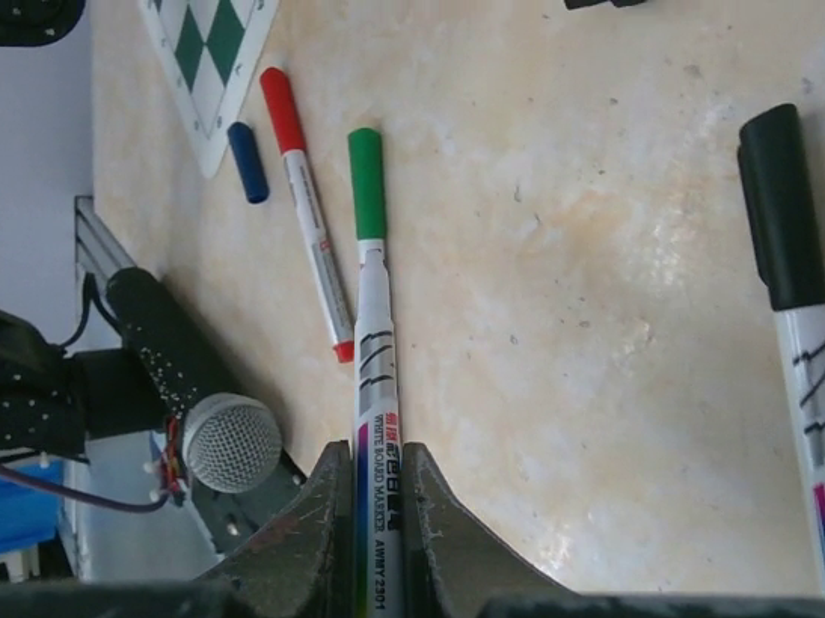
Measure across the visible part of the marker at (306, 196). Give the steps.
Physical span ≈ 14.2 cm
Edge pixels: (271, 68), (351, 360)
Apparent span = √((351 − 271)² + (360 − 68)²) = 303 px
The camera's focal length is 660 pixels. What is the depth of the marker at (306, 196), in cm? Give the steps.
Distance from the camera = focal length × physical span / apparent span = 660 × 14.2 / 303 = 30.9 cm
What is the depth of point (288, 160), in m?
0.295
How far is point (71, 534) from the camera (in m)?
0.960
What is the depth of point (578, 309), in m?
0.190
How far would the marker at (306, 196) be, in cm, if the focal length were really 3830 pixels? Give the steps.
Distance from the camera = focal length × physical span / apparent span = 3830 × 14.2 / 303 = 179.5 cm
